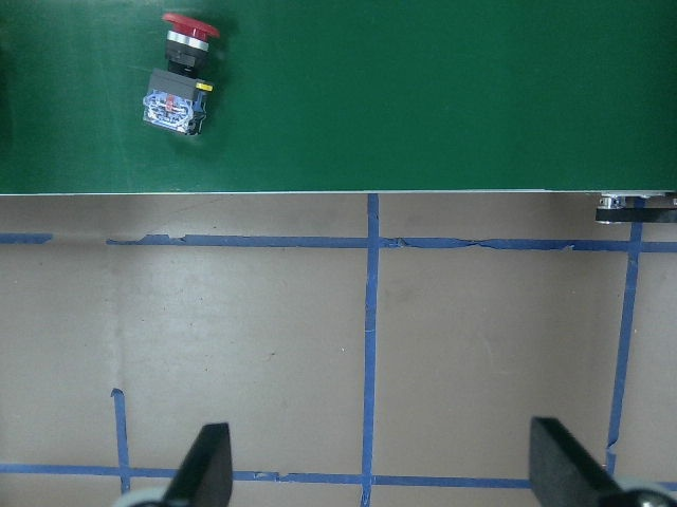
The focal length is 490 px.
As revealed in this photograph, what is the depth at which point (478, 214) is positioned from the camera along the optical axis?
17.66 inches

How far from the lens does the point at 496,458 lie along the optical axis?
485mm

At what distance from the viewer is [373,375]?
47.6 cm

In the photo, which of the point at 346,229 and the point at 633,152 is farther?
the point at 346,229

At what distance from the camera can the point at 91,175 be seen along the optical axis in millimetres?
377

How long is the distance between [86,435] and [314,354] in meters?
0.248

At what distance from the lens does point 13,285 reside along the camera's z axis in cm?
47.3

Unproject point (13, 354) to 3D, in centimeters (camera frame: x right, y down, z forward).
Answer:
(-32.4, 10.0, 48.4)

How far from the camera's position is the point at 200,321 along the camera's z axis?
1.550ft

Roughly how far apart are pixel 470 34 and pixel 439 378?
0.304m

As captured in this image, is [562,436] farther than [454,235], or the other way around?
[454,235]

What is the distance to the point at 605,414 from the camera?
18.68 inches

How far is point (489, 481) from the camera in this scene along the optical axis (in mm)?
489

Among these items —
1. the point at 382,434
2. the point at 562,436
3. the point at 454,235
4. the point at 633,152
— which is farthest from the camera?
the point at 382,434

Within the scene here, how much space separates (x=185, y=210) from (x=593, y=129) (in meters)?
0.348

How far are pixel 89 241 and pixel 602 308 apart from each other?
0.485m

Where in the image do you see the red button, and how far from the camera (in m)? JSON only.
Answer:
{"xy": [181, 74], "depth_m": 0.359}

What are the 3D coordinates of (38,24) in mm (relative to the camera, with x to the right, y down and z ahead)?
(-224, -170, 363)
